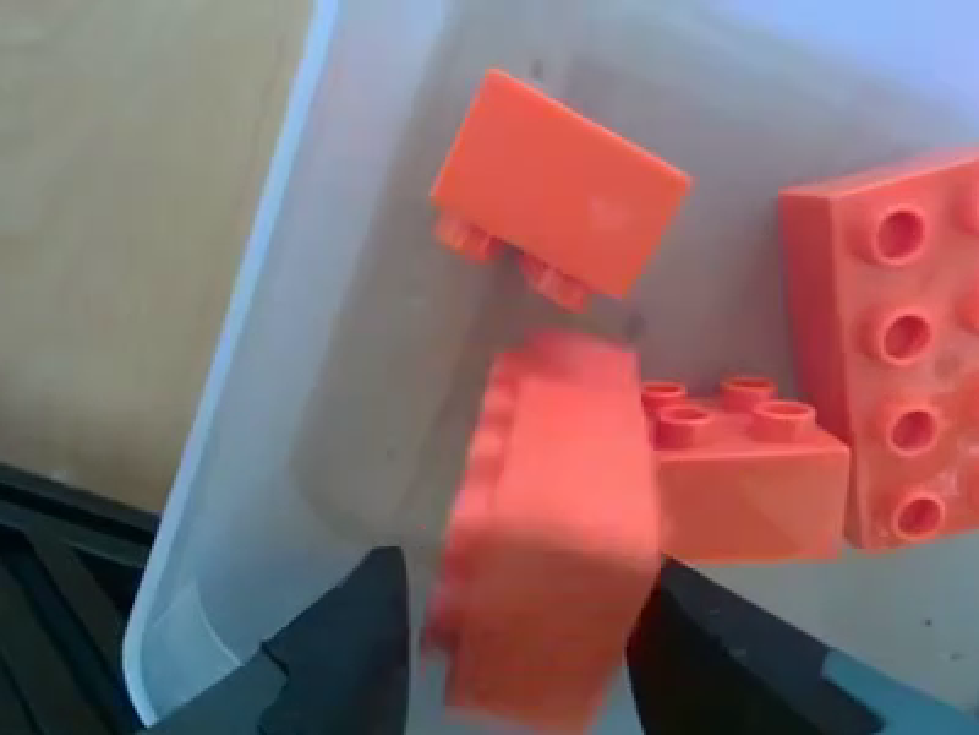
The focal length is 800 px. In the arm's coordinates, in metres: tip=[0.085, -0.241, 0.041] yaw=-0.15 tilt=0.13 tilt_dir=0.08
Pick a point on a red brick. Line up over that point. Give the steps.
Red brick: pixel (547, 564)
Where the gripper would land: (505, 586)
Gap right in the image ≈ 0.001 m
Gap up in the image ≈ 0.013 m
Image right, in the arm's axes = (cos(yaw), sin(yaw)) = (cos(-0.15), sin(-0.15)) = (0.989, -0.149)
Image up, in the arm's axes = (-sin(yaw), cos(yaw)) = (0.149, 0.989)
Move = gap right × image right + gap up × image up = 0.001 × (0.989, -0.149) + 0.013 × (0.149, 0.989) = (0.003, 0.013) m
Target = tip + move = (0.085, -0.241) + (0.003, 0.013) = (0.088, -0.228) m
Distance to move = √(0.003² + 0.013²) = 0.013 m
Lined up to begin with (within 0.02 m)? 0.013 < 0.02, so yes
